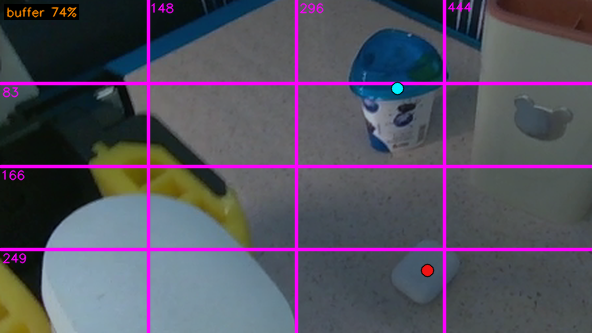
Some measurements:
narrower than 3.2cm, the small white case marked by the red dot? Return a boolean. False
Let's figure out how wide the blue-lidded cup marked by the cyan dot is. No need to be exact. I'd say 9cm.
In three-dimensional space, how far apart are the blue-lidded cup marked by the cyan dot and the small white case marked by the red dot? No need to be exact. Best guess: 18cm.
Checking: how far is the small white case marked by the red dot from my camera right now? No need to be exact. 45cm.
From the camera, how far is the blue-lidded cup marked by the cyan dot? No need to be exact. Estimated at 50cm.
